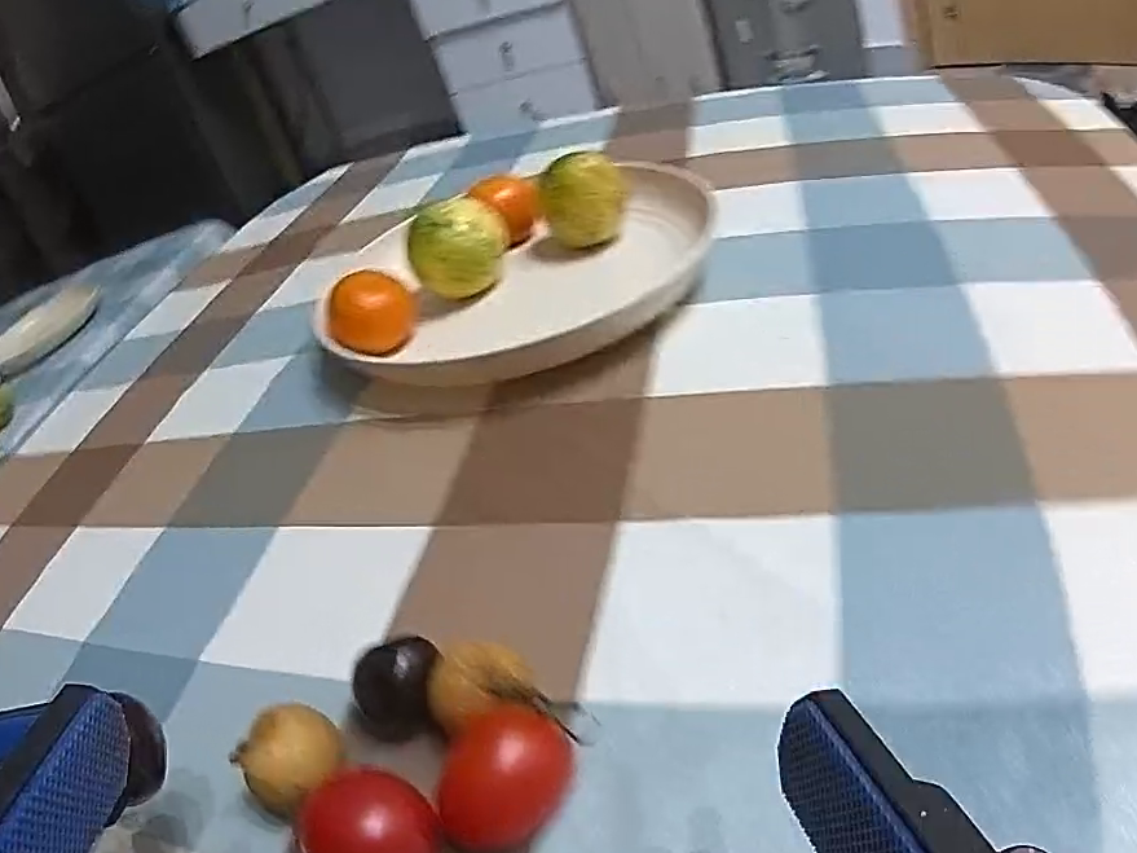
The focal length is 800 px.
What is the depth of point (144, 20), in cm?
181.0
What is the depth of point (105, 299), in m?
1.01
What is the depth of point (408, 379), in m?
0.33
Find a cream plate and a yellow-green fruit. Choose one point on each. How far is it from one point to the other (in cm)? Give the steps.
Cream plate: at (556, 293), depth ≈ 36.6 cm
Yellow-green fruit: at (455, 240), depth ≈ 36.1 cm
Difference across the image ≈ 5.3 cm
Depth difference = 36.6 - 36.1 = 0.5 cm
Distance = sqrt(difference across the image^2 + depth difference^2) = sqrt(5.3^2 + 0.5^2) = 5.3 cm
